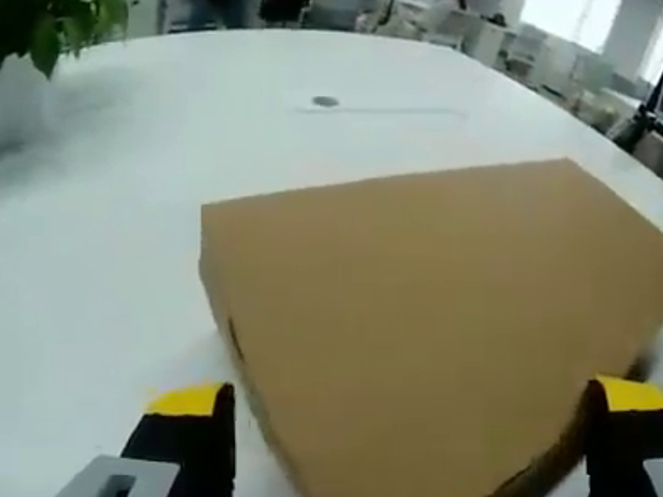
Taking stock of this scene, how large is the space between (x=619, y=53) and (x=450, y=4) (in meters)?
2.900

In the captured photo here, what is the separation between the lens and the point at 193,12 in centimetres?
212.3

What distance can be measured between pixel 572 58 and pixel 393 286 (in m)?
5.425

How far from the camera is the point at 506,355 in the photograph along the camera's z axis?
0.114m

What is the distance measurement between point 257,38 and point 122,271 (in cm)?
77.7

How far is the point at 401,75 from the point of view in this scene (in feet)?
2.210

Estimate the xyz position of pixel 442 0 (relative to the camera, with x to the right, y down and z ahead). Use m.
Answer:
(0.789, -2.009, 2.282)

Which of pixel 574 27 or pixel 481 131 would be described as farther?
pixel 574 27

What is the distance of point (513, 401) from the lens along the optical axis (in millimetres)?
100

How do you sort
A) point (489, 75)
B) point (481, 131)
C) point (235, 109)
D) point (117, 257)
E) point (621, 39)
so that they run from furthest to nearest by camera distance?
1. point (621, 39)
2. point (489, 75)
3. point (481, 131)
4. point (235, 109)
5. point (117, 257)

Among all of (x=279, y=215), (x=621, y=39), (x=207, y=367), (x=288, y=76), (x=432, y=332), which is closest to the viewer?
(x=432, y=332)

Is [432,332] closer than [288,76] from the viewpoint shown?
Yes

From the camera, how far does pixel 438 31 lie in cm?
250.9

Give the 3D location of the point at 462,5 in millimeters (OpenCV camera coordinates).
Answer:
(981, -2023, 2317)

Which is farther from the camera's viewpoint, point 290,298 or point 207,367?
point 207,367

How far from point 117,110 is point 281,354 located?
0.491 metres

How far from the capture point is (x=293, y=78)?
56.4 cm

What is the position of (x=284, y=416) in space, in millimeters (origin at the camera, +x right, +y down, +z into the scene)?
(-16, 49, 97)

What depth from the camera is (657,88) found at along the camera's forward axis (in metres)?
0.618

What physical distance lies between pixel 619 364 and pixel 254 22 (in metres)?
3.224

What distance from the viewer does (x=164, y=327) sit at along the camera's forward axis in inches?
8.34

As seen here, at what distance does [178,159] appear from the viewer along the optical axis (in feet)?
1.144

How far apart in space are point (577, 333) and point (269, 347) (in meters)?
0.121
